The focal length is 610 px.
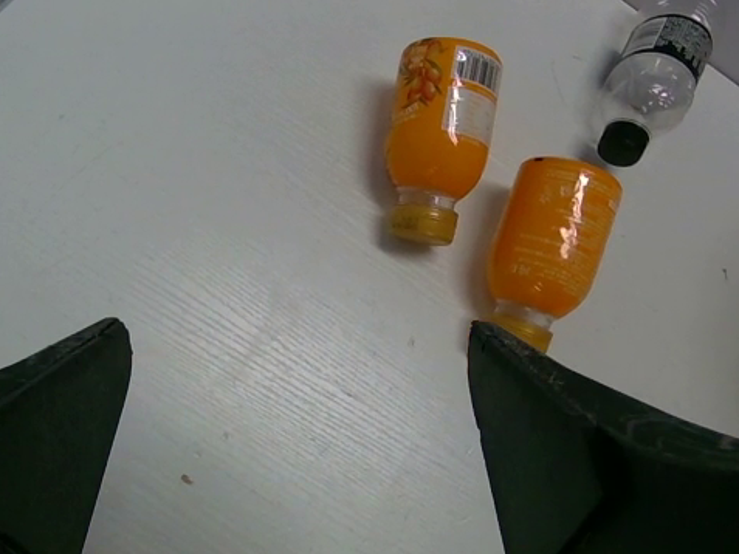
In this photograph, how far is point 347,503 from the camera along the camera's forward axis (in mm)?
341

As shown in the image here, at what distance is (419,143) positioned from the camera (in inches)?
13.95

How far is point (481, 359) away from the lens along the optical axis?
0.139 meters

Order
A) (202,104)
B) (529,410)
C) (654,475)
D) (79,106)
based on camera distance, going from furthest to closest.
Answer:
1. (202,104)
2. (79,106)
3. (529,410)
4. (654,475)

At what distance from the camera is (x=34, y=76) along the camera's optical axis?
0.347 m

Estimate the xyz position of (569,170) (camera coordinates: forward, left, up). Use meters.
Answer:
(0.362, -0.115, 0.062)

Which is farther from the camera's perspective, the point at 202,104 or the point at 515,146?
the point at 515,146

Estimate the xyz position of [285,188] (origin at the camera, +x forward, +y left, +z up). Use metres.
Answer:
(0.379, 0.053, 0.056)

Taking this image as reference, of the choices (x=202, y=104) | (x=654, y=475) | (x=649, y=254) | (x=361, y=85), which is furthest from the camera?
(x=649, y=254)

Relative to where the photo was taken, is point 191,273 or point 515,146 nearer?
point 191,273

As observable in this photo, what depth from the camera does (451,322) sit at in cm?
39.0

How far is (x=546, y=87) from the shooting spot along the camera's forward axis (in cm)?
46.5

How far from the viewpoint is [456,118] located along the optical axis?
0.352m

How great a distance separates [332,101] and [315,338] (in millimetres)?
160

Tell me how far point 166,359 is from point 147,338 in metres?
0.016

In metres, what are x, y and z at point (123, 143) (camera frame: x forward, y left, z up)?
(0.353, 0.148, 0.081)

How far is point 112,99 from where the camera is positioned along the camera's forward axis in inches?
14.09

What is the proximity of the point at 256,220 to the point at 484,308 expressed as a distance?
15.6cm

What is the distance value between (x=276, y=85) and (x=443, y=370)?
0.213 meters

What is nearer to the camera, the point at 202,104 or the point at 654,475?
the point at 654,475

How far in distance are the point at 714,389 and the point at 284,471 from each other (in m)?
0.306

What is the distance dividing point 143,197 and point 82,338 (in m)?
0.244

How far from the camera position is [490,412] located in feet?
0.429
